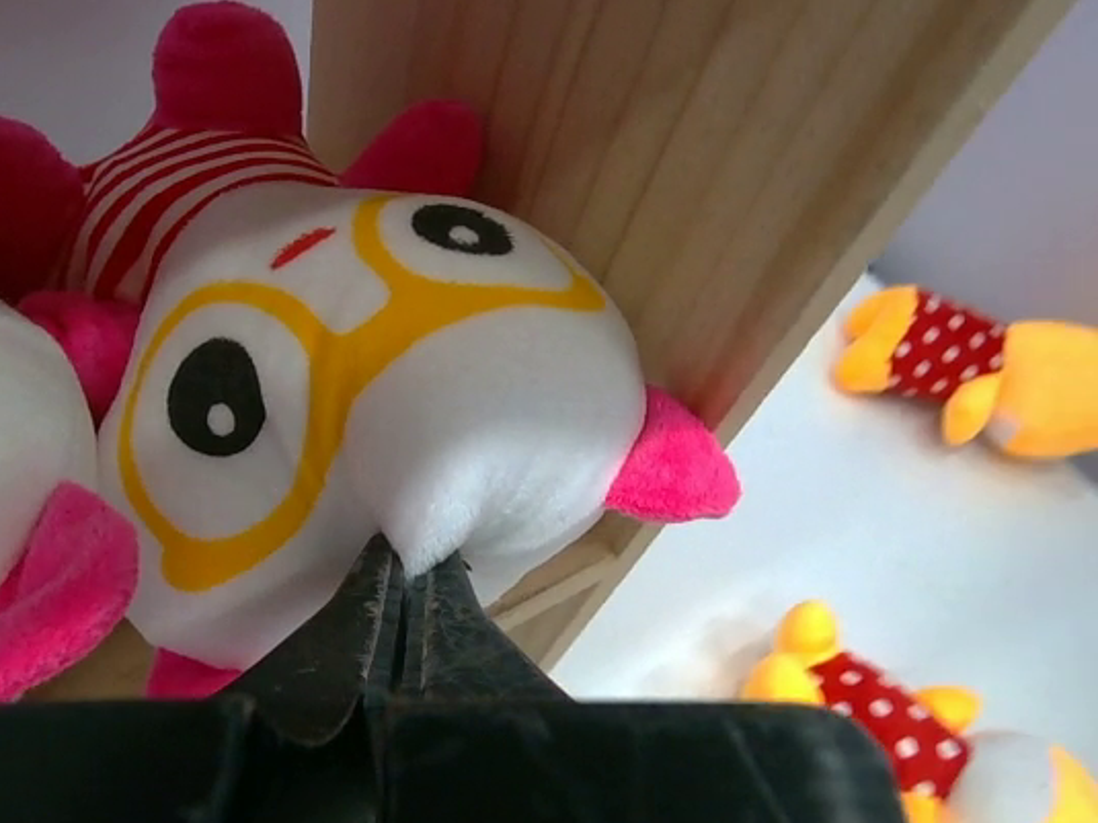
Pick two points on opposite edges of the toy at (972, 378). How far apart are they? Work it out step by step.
Physical size ≈ 9.2 cm
Opposite edges: (956, 445), (987, 317)
Size in pixels = √((987 - 956)² + (445 - 317)²) = 132 px
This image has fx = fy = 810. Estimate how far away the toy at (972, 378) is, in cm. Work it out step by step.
Depth = focal length · physical size / size in pixels = 810 · 9.2 / 132 = 56.5 cm
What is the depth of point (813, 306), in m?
0.145
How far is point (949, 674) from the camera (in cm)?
47.3
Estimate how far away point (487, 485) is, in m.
0.127
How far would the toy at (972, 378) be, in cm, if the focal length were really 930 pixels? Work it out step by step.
Depth = focal length · physical size / size in pixels = 930 · 9.2 / 132 = 64.8 cm
